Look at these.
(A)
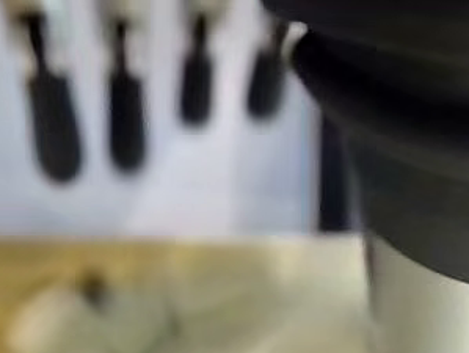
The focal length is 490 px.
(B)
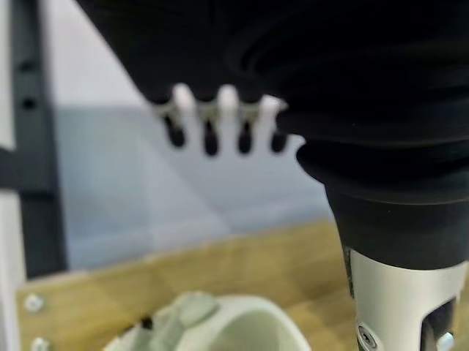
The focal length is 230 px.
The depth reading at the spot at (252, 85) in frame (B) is 9 cm.
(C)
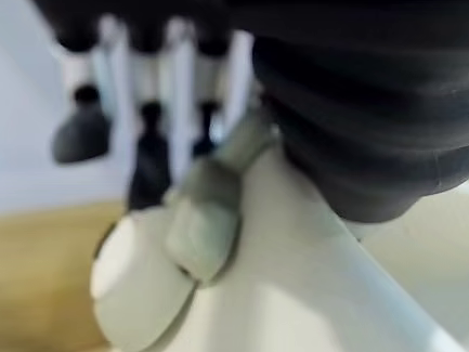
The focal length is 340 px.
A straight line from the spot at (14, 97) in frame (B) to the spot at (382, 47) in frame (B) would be 35 cm long.
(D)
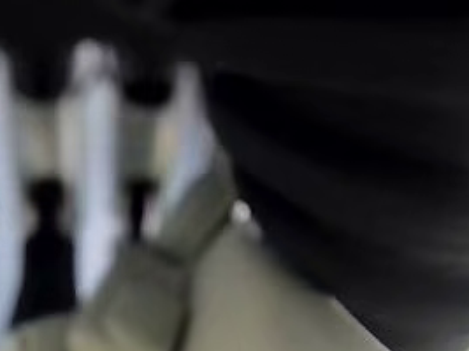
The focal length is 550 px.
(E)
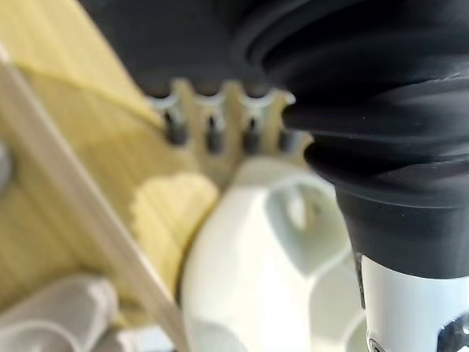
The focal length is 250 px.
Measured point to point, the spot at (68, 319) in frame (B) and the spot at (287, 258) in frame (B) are 23 cm apart.
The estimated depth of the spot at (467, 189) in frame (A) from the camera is 9 cm.
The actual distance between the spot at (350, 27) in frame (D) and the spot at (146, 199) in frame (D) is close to 11 cm.
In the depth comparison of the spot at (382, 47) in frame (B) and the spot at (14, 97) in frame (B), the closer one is the spot at (382, 47) in frame (B).
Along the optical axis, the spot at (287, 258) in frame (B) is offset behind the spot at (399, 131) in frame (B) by 23 cm.
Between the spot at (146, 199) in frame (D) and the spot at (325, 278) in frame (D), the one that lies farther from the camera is the spot at (146, 199) in frame (D).
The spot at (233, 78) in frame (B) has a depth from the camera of 9 cm.
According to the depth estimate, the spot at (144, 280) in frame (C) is 8 cm from the camera.
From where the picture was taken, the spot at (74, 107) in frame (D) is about 15 cm away.
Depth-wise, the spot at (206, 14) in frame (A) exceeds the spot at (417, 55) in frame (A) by 11 cm.
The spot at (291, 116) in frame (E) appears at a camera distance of 8 cm.
